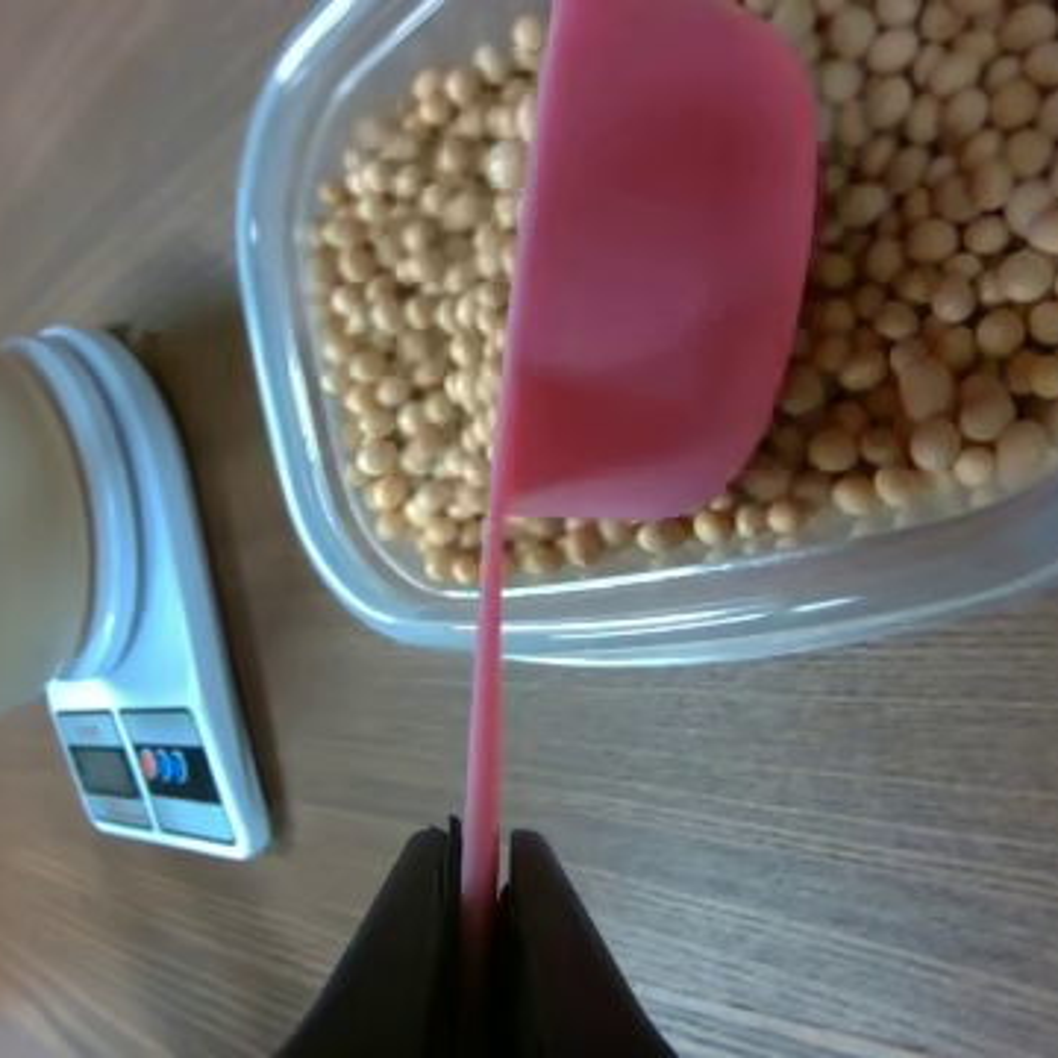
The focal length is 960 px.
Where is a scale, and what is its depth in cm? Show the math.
Position in the image: (142, 695)
Endpoints: (59, 326), (177, 848)
Apparent size = √((177 - 59)² + (848 - 326)²) = 535 px
Real size ≈ 21.5 cm
Depth = focal length · real size / apparent size = 960 · 21.5 / 535 = 38.6 cm
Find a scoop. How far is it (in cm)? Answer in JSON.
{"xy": [671, 195], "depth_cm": 10.6}
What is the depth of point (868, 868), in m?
0.193
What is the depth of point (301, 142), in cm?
18.1
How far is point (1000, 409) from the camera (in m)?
0.125
